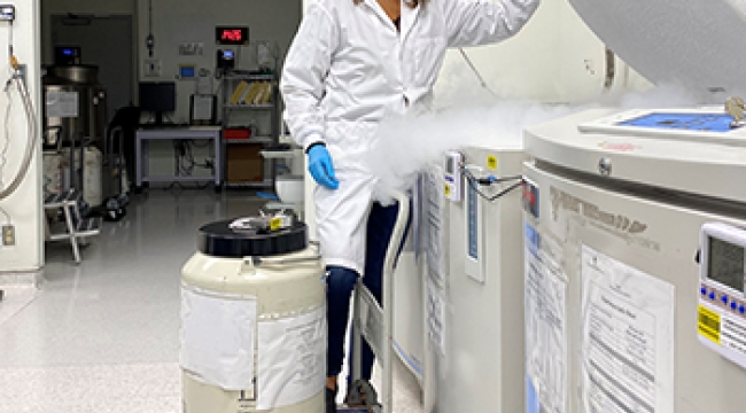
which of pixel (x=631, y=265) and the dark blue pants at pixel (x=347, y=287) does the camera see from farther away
The dark blue pants at pixel (x=347, y=287).
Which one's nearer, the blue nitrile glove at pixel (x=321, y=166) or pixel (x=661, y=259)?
Pixel (x=661, y=259).
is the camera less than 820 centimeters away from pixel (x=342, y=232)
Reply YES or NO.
YES.
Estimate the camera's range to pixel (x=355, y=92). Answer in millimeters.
4361 millimeters.
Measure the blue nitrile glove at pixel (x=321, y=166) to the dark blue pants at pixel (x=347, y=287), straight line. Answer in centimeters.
48.2 centimeters.
